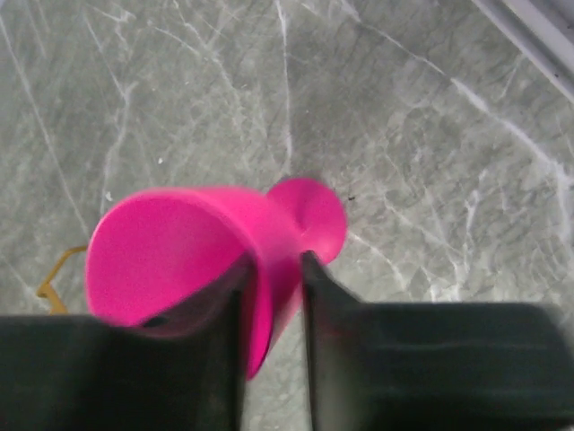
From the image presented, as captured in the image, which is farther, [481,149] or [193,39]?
[193,39]

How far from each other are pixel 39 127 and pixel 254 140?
268 mm

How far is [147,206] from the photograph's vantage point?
0.153 meters

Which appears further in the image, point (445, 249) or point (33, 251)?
point (33, 251)

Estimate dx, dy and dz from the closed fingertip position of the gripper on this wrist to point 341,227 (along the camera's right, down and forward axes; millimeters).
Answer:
(40, -6, 124)

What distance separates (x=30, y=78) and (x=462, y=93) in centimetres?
43.5

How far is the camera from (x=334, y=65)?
0.265 metres

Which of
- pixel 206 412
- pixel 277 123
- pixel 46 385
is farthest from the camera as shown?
pixel 277 123

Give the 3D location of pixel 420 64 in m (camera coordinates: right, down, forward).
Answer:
(0.088, -0.104, 0.244)

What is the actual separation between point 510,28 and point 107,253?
0.885 feet

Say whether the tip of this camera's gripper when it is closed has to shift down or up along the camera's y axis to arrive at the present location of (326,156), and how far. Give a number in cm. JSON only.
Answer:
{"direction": "up", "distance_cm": 6.0}

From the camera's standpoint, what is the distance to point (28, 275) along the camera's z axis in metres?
0.417

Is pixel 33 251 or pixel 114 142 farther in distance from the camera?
pixel 33 251

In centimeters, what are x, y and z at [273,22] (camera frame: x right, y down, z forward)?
(-1.6, -15.1, 27.9)

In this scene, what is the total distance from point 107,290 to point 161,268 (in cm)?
2.5

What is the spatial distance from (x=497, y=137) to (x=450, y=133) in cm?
2.9

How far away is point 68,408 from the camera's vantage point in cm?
3.4

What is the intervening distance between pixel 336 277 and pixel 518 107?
0.172 m

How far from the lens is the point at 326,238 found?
0.273 metres

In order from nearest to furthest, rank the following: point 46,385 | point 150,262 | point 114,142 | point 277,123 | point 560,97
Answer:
1. point 46,385
2. point 150,262
3. point 560,97
4. point 277,123
5. point 114,142

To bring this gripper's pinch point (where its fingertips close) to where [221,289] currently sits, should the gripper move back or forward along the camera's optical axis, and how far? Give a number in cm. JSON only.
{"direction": "back", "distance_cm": 4.6}

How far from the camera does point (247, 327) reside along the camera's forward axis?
0.121 meters

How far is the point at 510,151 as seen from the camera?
0.230m

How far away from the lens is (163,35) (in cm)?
31.7

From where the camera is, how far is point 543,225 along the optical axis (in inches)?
8.96

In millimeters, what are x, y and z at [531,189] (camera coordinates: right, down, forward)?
(155, -16, 228)

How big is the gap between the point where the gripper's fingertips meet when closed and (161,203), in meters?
0.060
